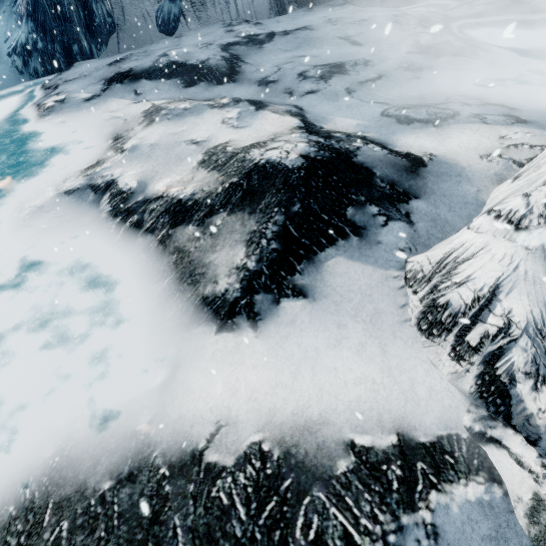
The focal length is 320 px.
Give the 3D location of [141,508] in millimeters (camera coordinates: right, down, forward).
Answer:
(-1043, 1853, 2578)

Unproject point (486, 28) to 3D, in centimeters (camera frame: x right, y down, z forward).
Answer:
(873, -1006, 1307)

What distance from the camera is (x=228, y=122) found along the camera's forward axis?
6.88m

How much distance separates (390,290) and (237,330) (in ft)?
6.22

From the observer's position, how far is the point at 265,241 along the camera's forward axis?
434cm

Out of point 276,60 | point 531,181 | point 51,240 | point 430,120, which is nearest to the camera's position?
point 531,181

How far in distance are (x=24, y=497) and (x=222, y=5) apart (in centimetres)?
1896

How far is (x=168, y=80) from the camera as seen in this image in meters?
9.97

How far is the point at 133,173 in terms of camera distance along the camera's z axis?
613 cm

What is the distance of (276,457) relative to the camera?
9.27 feet

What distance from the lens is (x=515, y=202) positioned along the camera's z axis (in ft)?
11.2

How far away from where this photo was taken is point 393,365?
11.1ft

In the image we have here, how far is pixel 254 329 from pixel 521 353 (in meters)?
2.51

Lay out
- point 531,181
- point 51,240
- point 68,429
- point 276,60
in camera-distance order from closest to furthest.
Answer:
point 68,429 → point 531,181 → point 51,240 → point 276,60

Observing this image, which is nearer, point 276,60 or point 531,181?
point 531,181

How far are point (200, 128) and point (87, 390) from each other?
5649mm

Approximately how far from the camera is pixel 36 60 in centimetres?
1267

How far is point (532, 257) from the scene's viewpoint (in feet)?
10.4

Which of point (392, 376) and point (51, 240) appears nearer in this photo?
point (392, 376)

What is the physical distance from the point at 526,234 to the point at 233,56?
443 inches

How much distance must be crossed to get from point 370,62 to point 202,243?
8.97 m

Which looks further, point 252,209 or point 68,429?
point 252,209

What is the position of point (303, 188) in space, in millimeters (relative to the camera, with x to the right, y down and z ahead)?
(430, -1240, 4661)
